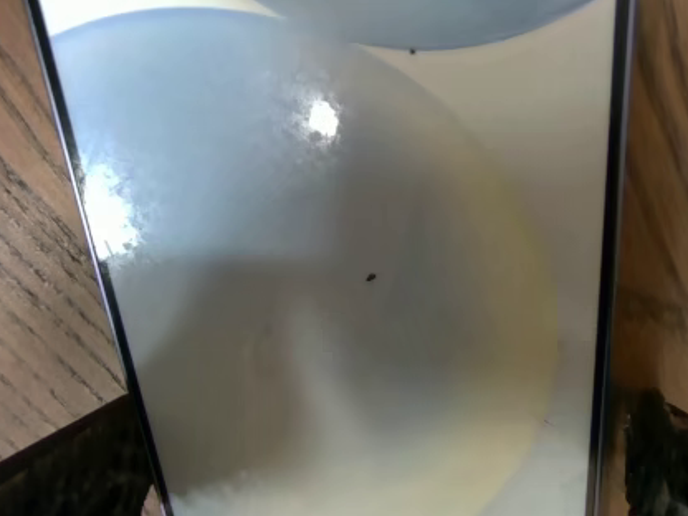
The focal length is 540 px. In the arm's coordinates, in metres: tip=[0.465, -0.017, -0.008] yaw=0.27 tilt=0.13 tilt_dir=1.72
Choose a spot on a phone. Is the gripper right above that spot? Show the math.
Phone: at (341, 96)
Going straight down, the gripper lands at: (394, 425)
Error right in the picture ~ -0.008 m
Error up in the picture ~ 0.057 m
Picture right, in the arm's axes = (cos(yaw), sin(yaw)) = (cos(0.27), sin(0.27)) = (0.964, 0.267)
Picture up, in the arm's axes = (-sin(yaw), cos(yaw)) = (-0.267, 0.964)
Move = error right * picture right + error up * picture up = -0.008 * (0.964, 0.267) + 0.057 * (-0.267, 0.964) = (-0.023, 0.053) m
New position = tip + move = (0.465, -0.017) + (-0.023, 0.053) = (0.442, 0.036) m
Length of the move = sqrt((-0.023)**2 + 0.053**2) = 0.058 m
Lined up (within 0.02 m)? 0.058 >= 0.02, so no
